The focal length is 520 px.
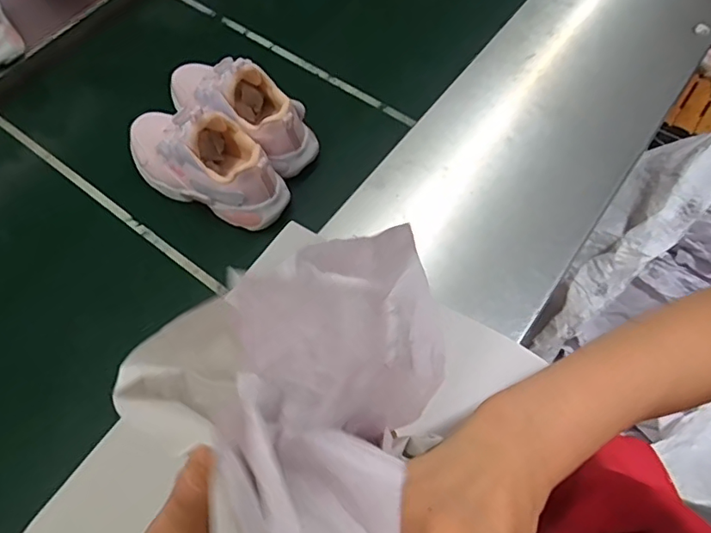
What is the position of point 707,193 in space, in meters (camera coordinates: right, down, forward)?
(0.474, -0.098, 0.700)

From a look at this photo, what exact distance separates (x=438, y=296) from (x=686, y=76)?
0.445 metres

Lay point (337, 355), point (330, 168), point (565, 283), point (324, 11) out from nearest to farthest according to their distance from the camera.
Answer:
point (337, 355), point (330, 168), point (565, 283), point (324, 11)

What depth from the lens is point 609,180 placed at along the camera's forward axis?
585mm

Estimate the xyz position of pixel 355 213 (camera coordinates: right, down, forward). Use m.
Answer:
(0.000, -0.059, 0.578)

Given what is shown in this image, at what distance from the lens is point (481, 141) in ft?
2.012

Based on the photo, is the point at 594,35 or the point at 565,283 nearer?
the point at 594,35

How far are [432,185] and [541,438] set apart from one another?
14.62 inches

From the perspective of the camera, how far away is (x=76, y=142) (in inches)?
31.65

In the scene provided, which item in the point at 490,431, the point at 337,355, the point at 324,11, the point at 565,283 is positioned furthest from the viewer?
the point at 324,11

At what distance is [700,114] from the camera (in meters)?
0.909

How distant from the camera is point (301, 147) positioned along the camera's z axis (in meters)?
0.612

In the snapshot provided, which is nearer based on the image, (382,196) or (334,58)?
(382,196)

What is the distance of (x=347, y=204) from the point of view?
0.588 metres

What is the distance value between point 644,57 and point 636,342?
0.515 meters

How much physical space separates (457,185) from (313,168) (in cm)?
17.9

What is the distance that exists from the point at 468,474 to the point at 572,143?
0.487 metres

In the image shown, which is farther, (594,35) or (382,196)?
(594,35)

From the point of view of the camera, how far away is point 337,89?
27.45 inches

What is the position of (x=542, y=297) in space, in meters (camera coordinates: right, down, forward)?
(0.186, 0.030, 0.518)

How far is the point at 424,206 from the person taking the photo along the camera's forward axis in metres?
0.578

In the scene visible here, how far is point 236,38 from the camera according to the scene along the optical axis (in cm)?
76.8

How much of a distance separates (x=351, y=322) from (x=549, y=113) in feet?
1.735
